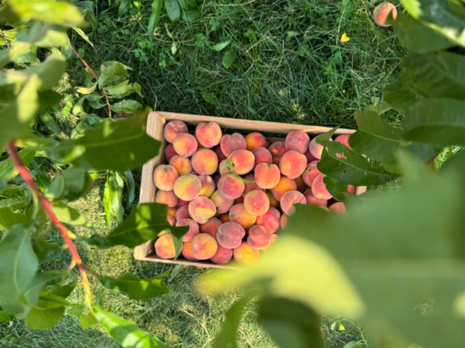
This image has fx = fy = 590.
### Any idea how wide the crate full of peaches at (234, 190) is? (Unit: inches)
19.8 in

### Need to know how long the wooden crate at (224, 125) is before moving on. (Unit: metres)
0.628 m

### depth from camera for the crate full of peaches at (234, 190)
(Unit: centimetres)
146.1 cm

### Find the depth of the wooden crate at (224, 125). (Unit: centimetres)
152.2 cm

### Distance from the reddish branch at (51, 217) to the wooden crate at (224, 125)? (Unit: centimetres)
84.9 cm

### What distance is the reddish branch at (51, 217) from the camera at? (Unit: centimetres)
72.1 cm

